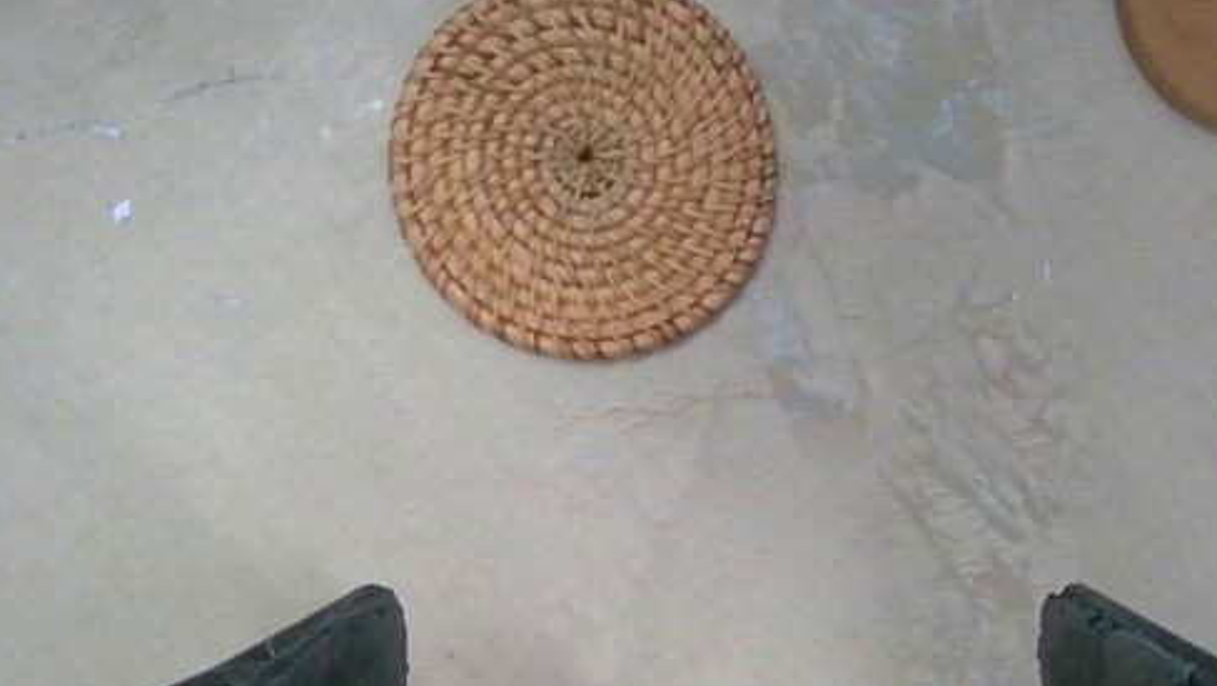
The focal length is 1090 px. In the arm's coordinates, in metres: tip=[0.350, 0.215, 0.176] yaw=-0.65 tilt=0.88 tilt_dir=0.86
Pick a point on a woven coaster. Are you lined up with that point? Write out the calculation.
Woven coaster: at (584, 155)
Where the gripper would land if it went straight down: (683, 536)
Offset right in the picture ≈ -0.028 m
Offset up in the picture ≈ 0.107 m
Picture right, in the arm's axes = (cos(yaw), sin(yaw)) = (cos(-0.65), sin(-0.65)) = (0.796, -0.605)
Picture up, in the arm's axes = (-sin(yaw), cos(yaw)) = (0.605, 0.796)
Move = offset right × picture right + offset up × picture up = -0.028 × (0.796, -0.605) + 0.107 × (0.605, 0.796) = (0.042, 0.102) m
New position = tip + move = (0.350, 0.215) + (0.042, 0.102) = (0.392, 0.317) m
Length of the move = √(0.042² + 0.102²) = 0.110 m
Lined up (within 0.02 m)? 0.110 ≥ 0.02, so no
